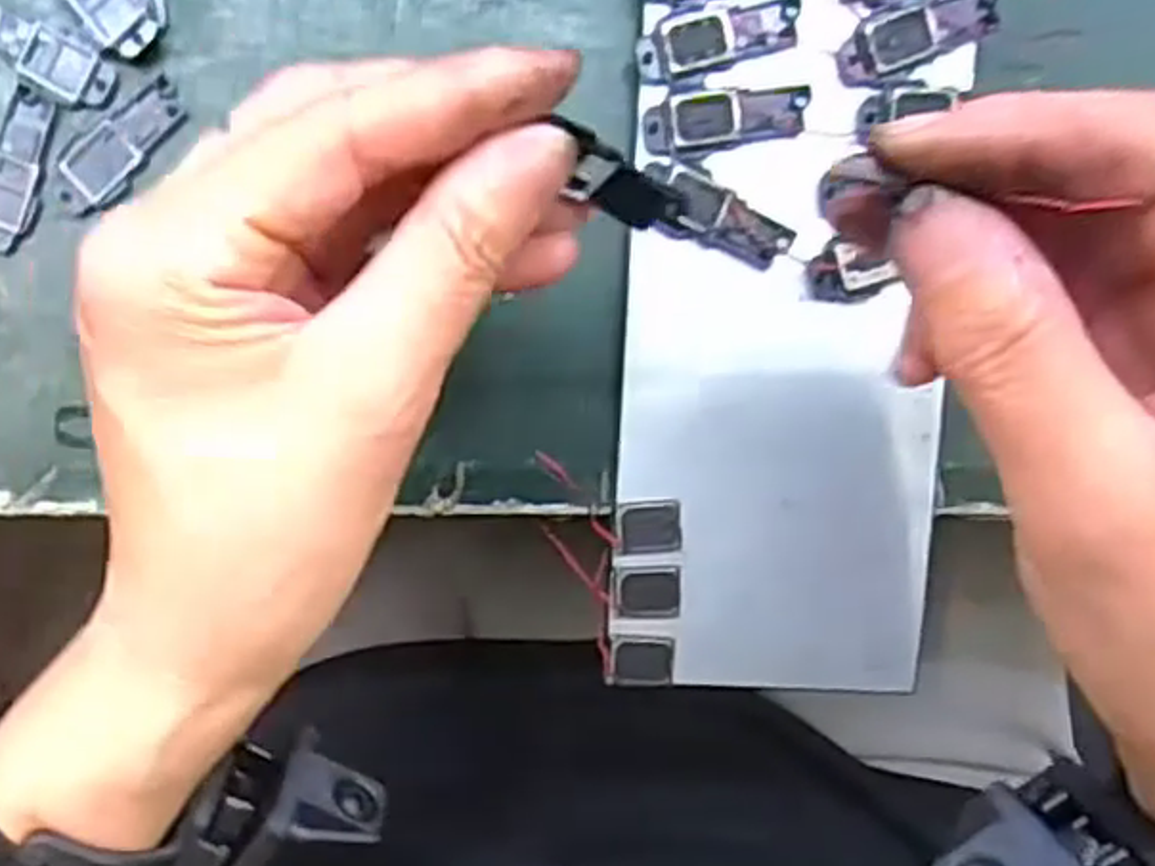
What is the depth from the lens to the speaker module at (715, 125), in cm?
28.1
